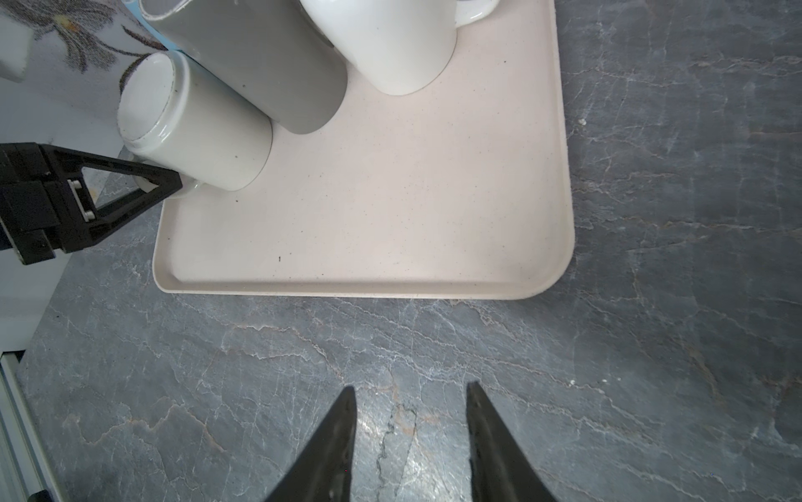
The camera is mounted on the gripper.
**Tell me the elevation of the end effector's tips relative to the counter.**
The tips are 94 millimeters up.

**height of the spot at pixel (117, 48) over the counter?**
It's 31 millimeters up.

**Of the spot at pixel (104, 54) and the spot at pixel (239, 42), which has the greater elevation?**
The spot at pixel (239, 42) is higher.

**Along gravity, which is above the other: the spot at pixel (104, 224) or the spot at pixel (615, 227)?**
The spot at pixel (104, 224) is higher.

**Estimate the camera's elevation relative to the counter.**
The camera is at 189 millimeters.

